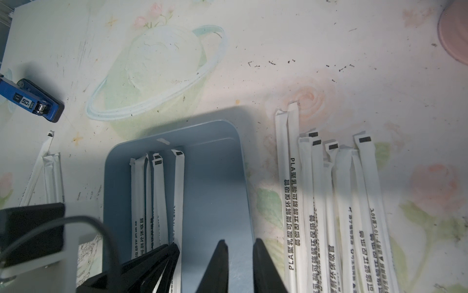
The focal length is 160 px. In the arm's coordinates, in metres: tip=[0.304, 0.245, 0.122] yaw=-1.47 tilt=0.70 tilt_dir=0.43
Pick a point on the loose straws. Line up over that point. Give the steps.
Loose straws: at (344, 198)
Going straight down, the gripper lands at: (258, 213)
Error right in the image ≈ 0.091 m
Error up in the image ≈ 0.020 m
Image right, in the arm's axes = (cos(yaw), sin(yaw)) = (cos(-1.47), sin(-1.47)) = (0.101, -0.995)
Image up, in the arm's axes = (-sin(yaw), cos(yaw)) = (0.995, 0.101)
Move = error right × image right + error up × image up = 0.091 × (0.101, -0.995) + 0.020 × (0.995, 0.101) = (0.029, -0.089) m
Goal = tip + move = (0.304, 0.245) + (0.029, -0.089) = (0.333, 0.156) m
Distance to move = √(0.029² + (-0.089)²) = 0.094 m
Lined up already (within 0.02 m)? 0.094 ≥ 0.02, so no
